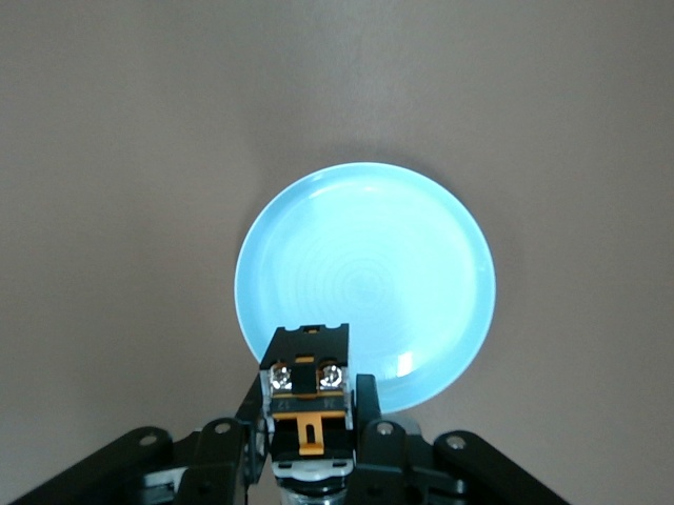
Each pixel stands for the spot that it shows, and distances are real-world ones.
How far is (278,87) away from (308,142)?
0.043 metres

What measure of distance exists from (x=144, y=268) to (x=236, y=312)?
82mm

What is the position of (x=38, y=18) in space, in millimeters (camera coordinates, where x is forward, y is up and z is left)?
(282, 165, 209)

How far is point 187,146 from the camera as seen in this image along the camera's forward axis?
294 millimetres

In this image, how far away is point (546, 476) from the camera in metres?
0.334

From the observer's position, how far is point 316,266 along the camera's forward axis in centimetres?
30.2

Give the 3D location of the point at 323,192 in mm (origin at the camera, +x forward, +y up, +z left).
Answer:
(291, 46, 12)

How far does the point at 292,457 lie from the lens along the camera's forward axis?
135 millimetres

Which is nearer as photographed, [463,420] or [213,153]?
[213,153]

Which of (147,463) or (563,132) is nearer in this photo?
(147,463)

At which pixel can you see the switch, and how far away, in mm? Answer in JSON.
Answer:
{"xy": [306, 406], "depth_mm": 133}

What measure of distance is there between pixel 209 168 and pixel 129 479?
236 millimetres

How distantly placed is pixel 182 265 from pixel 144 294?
0.127 ft

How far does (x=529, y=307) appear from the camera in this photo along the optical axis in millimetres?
309

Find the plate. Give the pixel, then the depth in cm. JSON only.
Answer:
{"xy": [369, 274], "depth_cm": 30.3}

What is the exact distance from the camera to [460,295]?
0.300 meters

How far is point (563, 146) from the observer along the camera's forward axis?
0.288 metres

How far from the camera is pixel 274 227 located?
0.971 feet

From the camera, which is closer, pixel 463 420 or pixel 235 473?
pixel 235 473
